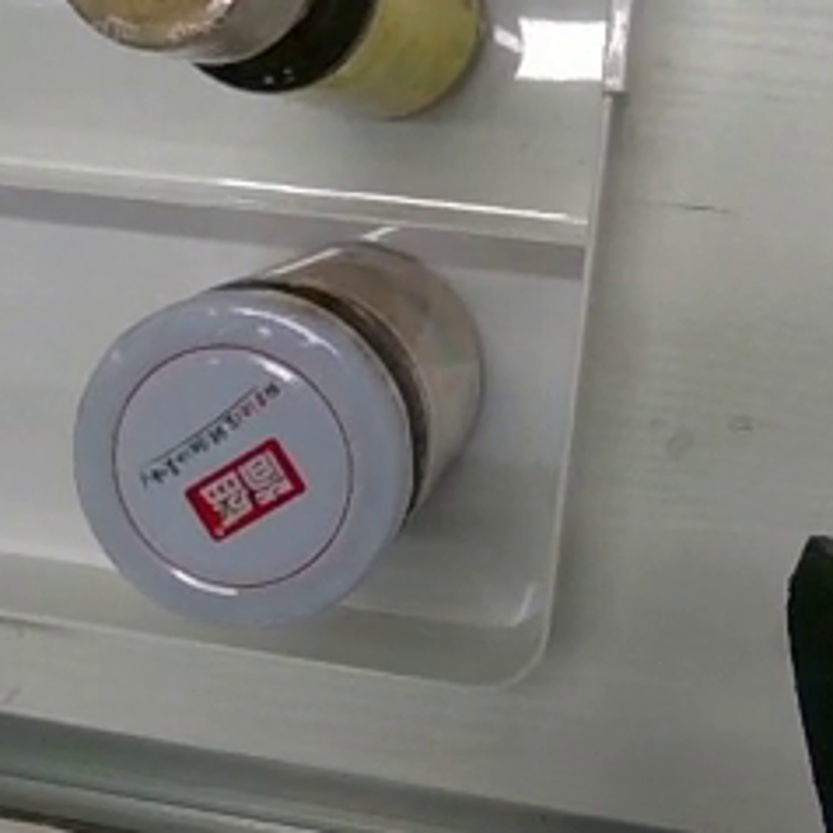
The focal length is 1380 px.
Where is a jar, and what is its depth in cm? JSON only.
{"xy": [267, 428], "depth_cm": 24.0}
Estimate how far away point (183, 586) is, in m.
0.249
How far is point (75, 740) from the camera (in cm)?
37.9
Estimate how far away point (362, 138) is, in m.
0.322
